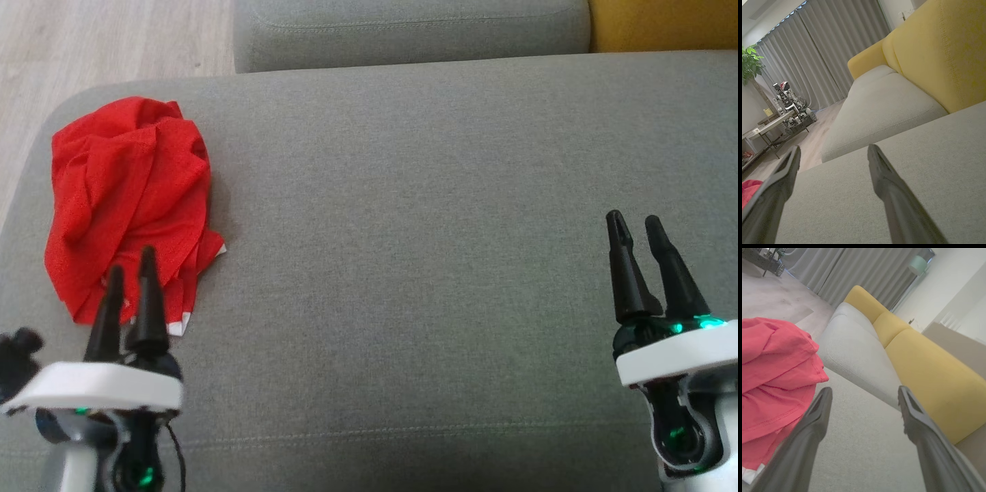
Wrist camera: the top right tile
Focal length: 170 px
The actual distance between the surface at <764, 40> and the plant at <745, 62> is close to 1.0m.
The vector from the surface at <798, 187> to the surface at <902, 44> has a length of 1.0m.
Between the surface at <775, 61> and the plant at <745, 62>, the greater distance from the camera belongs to the surface at <775, 61>.
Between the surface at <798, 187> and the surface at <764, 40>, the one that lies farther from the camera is the surface at <764, 40>.
